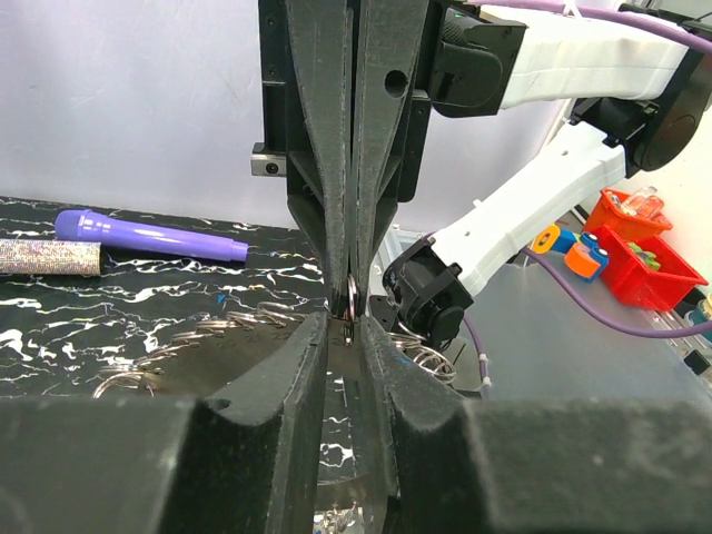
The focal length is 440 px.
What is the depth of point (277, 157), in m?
0.204
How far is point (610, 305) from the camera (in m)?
0.737
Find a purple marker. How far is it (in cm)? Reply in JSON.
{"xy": [75, 225], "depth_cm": 52.6}
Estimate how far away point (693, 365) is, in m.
0.653
